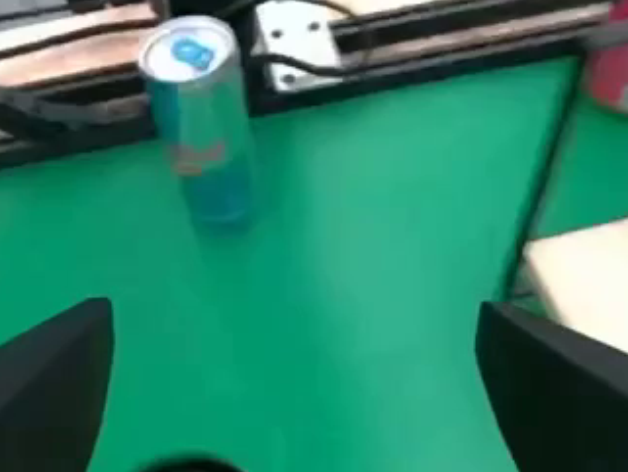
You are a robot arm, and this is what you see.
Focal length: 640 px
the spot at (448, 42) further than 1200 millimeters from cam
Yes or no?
No.
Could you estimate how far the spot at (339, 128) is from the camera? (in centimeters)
47.5 centimeters.
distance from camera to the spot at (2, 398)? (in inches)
2.6 inches.
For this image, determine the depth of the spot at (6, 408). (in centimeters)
6.5 centimeters.
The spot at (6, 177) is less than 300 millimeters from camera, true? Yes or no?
No.
